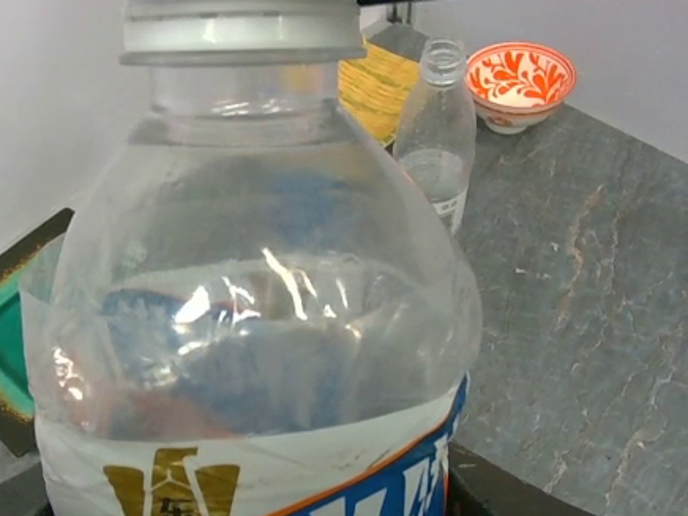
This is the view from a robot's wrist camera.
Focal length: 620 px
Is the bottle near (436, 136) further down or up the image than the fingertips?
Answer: The bottle near (436, 136) is further up in the image.
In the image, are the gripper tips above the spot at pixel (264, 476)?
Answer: Yes.
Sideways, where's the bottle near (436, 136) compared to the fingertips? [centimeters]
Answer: It's 12.1 cm to the right.
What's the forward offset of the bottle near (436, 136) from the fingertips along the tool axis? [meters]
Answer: 0.325 m forward.
